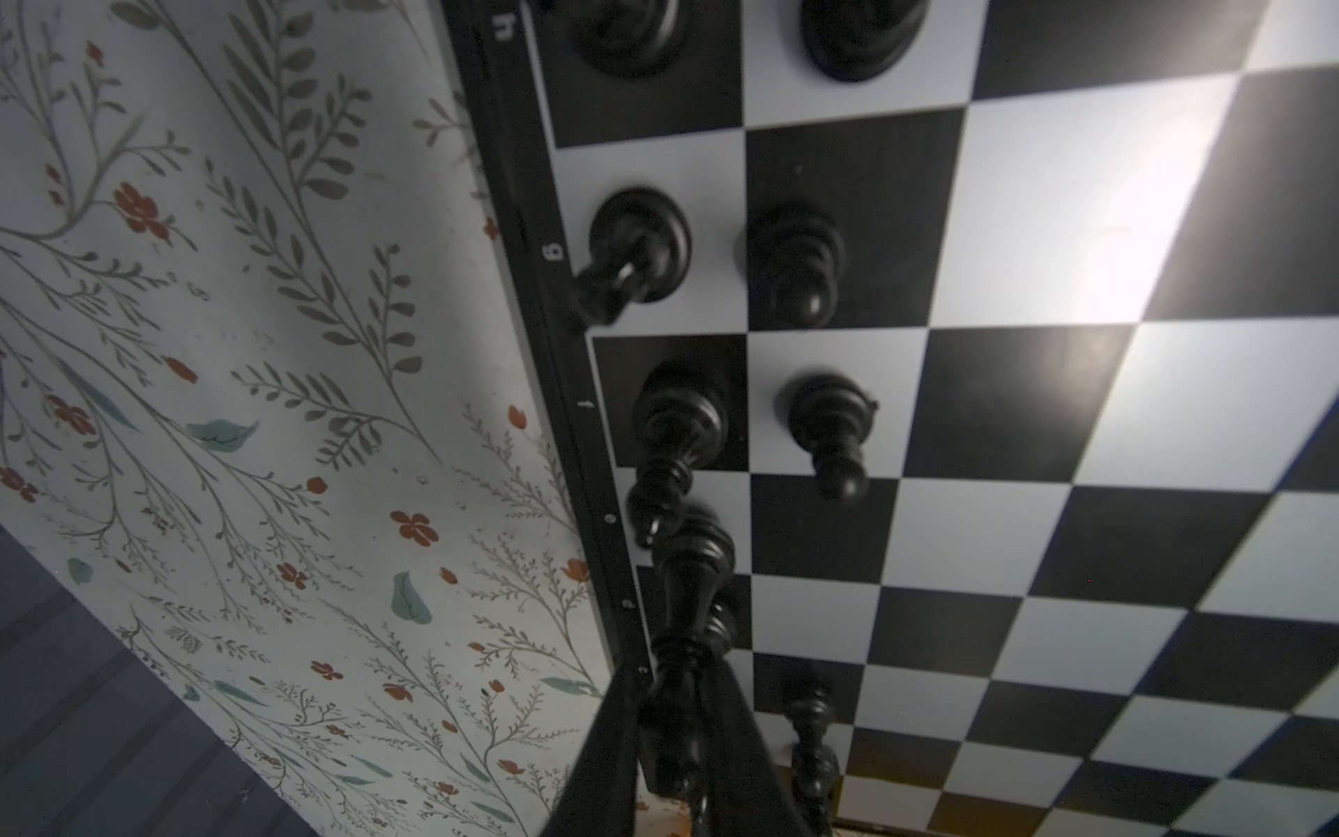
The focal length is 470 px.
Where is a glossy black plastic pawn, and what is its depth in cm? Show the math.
Location: (830, 416)
Opposite edges: (794, 439), (866, 439)
Size in pixels = 866 − 794 = 72 px
True size ≈ 1.3 cm
Distance from the camera = focal length × true size ÷ size in pixels = 470 × 1.3 ÷ 72 = 8.5 cm
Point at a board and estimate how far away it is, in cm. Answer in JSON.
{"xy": [1062, 617], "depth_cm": 11.1}
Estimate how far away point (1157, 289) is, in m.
0.074
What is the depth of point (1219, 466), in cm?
8.6
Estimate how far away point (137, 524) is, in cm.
20.1
